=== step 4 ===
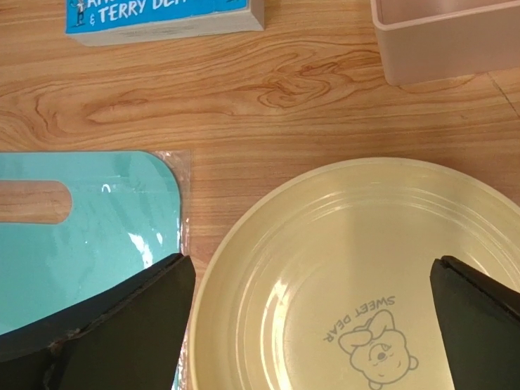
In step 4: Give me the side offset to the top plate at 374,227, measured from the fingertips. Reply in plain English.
I need to move sideways to line up with the top plate at 374,227, and the move is 1.4 in to the right.
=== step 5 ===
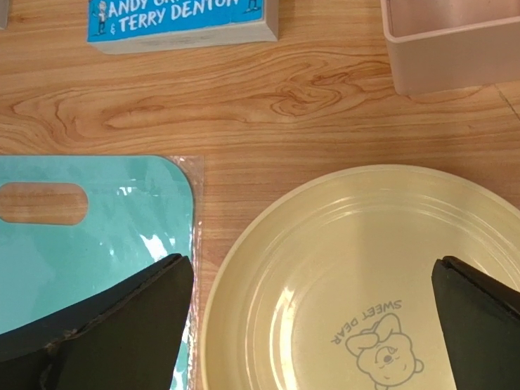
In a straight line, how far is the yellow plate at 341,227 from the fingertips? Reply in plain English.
The Euclidean distance from the gripper fingertips to the yellow plate at 341,227 is 4.6 in.
